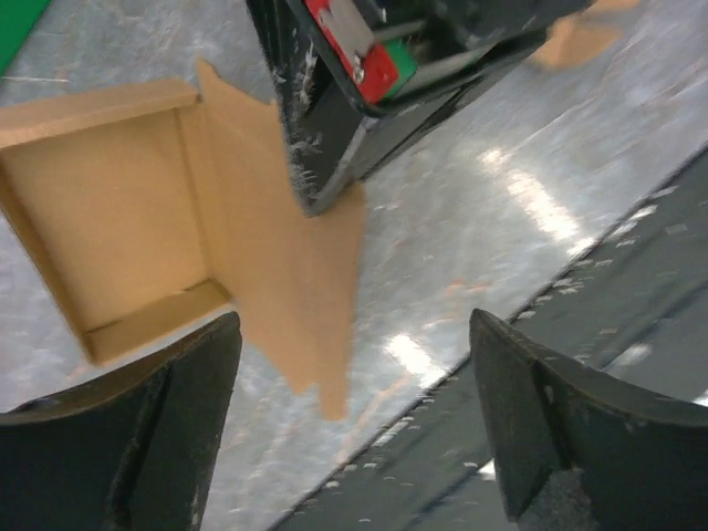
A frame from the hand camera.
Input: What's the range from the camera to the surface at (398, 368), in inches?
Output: 11.2 inches
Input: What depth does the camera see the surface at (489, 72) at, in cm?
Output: 9.0 centimeters
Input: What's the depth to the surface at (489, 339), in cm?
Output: 12.2 centimeters
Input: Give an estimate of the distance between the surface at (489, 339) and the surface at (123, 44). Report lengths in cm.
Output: 28.1 centimeters
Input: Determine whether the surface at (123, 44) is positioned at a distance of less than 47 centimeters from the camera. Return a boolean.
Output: true
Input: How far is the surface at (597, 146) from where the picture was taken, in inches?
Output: 9.7 inches
